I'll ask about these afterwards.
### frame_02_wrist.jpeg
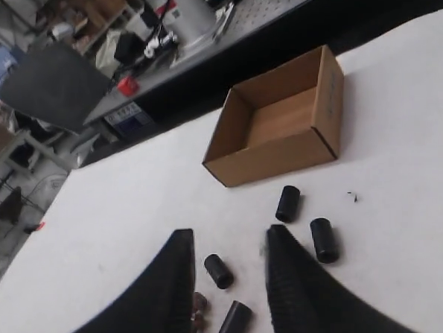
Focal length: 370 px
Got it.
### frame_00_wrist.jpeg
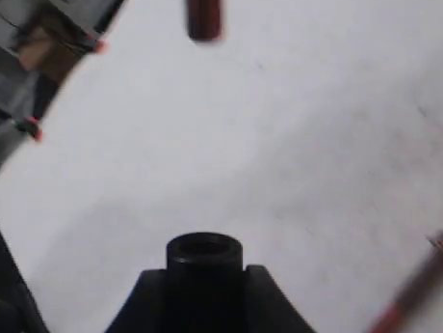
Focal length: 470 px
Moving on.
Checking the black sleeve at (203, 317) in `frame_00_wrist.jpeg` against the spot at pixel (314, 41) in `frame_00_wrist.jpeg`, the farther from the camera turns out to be the spot at pixel (314, 41) in `frame_00_wrist.jpeg`.
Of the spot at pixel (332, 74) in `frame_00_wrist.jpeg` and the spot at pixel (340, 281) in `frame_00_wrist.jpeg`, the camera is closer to the spot at pixel (340, 281) in `frame_00_wrist.jpeg`.
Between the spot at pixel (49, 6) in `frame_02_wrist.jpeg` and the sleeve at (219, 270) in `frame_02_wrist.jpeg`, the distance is 398.0 centimetres.
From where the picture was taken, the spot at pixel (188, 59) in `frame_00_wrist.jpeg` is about 52.6 centimetres away.
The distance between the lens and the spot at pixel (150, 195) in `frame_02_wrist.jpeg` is 54.7 centimetres.
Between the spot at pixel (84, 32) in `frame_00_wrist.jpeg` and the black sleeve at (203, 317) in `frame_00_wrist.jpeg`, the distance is 263.7 centimetres.
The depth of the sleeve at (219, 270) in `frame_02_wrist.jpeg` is 34.3 centimetres.
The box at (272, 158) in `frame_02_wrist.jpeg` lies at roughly 39.2 centimetres from the camera.
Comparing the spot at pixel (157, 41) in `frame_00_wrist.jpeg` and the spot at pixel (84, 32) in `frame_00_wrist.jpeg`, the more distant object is the spot at pixel (84, 32) in `frame_00_wrist.jpeg`.
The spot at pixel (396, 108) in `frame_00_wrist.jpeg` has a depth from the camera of 32.9 centimetres.
